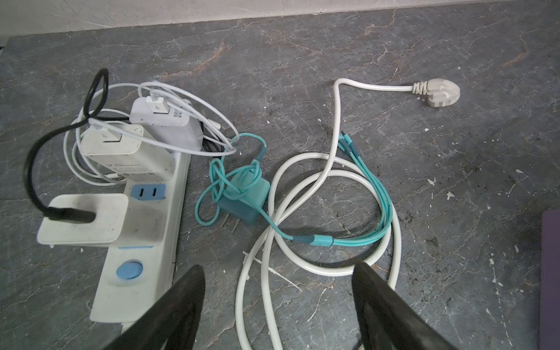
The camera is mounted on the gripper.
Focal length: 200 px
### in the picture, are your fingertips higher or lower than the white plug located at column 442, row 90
Lower

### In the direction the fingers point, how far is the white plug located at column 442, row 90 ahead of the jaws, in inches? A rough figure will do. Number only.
8

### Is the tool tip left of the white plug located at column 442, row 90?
Yes

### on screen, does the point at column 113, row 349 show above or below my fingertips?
Below

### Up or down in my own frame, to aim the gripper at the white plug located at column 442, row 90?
up

